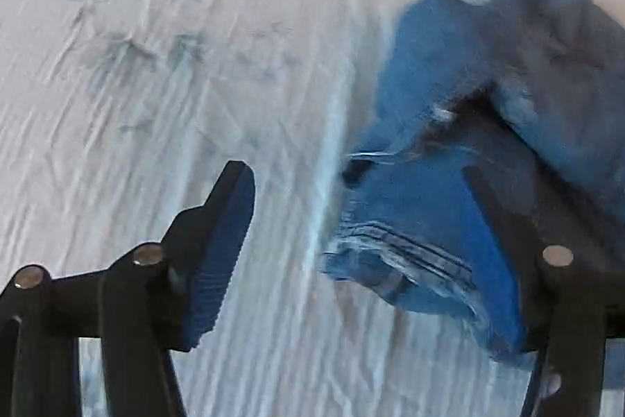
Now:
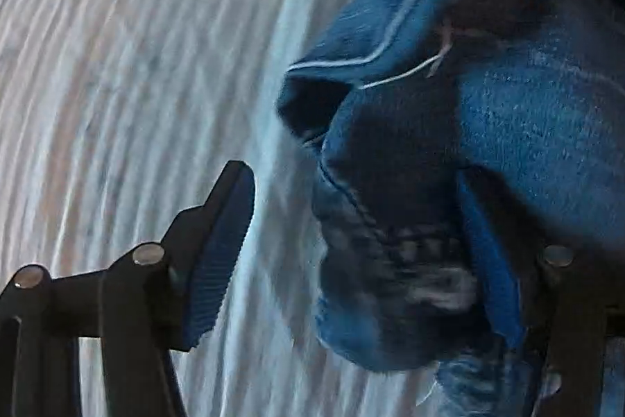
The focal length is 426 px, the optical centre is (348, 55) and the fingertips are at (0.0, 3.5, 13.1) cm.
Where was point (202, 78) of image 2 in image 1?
[285, 152]
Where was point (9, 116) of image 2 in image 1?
[148, 166]
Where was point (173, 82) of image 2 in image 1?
[268, 154]
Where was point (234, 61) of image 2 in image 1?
[303, 144]
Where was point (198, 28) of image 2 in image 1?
[280, 124]
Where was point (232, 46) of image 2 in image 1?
[301, 136]
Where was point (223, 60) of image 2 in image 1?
[296, 143]
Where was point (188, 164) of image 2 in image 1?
[278, 201]
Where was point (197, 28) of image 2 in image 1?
[280, 124]
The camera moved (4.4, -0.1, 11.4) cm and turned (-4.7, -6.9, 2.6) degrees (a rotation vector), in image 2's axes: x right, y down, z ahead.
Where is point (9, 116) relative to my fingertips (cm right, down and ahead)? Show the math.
Match in image 1: (148, 166)
Lens distortion: too large to triangulate
Estimated depth: about 15.4 cm
Right of the camera: about -16.2 cm
Down from the camera: about 2.9 cm
Offset = (right, down, depth) - fingertips = (-16.2, 2.9, 15.4) - (0.0, 3.5, 13.1) = (-16.2, -0.6, 2.3) cm
Would the fingertips close on that exact spot? no
